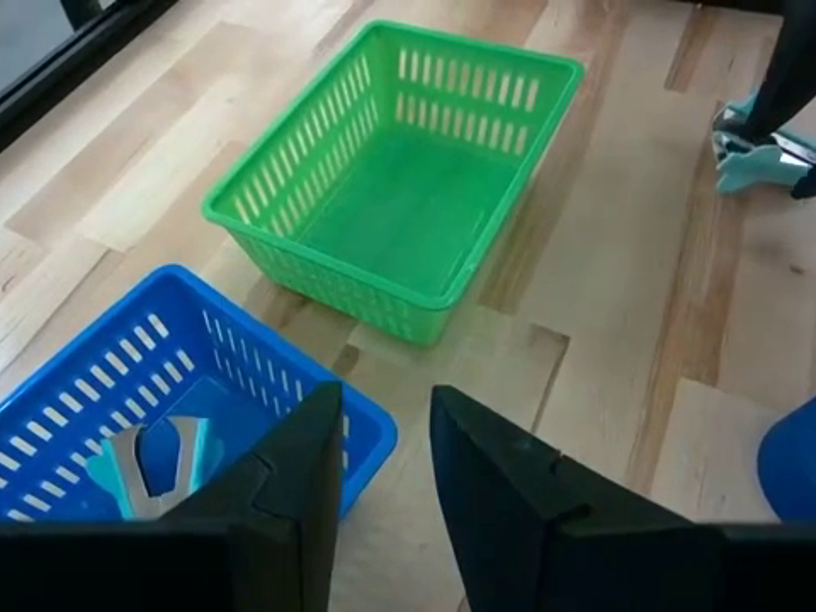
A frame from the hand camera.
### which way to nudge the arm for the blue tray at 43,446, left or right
Left

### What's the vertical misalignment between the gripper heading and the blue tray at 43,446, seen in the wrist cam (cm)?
Down 5.9 cm

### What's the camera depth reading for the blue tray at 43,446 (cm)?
19.9 cm

